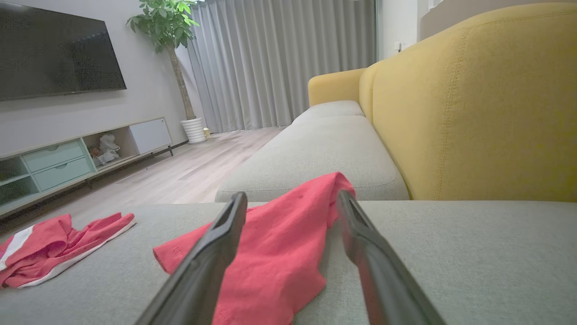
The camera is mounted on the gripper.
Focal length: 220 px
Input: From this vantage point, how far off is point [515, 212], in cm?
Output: 32.1 centimeters
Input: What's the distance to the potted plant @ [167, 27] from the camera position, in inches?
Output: 112.5 inches
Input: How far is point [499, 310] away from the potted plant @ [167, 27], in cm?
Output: 386.1 centimeters
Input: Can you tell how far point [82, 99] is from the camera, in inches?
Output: 85.1 inches
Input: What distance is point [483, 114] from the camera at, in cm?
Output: 39.2 centimeters
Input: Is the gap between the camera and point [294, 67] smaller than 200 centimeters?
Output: no
